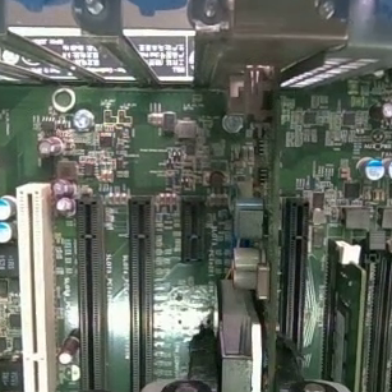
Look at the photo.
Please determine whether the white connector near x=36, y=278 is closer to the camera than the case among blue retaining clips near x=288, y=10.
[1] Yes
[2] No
2
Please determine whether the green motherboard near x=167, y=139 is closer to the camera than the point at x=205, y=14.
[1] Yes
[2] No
2
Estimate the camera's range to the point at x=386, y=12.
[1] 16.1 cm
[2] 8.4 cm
2
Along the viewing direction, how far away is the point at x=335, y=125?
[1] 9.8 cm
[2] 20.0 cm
2
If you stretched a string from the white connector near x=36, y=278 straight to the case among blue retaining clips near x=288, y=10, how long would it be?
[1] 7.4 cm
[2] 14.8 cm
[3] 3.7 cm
2
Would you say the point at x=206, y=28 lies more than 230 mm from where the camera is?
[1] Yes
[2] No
2
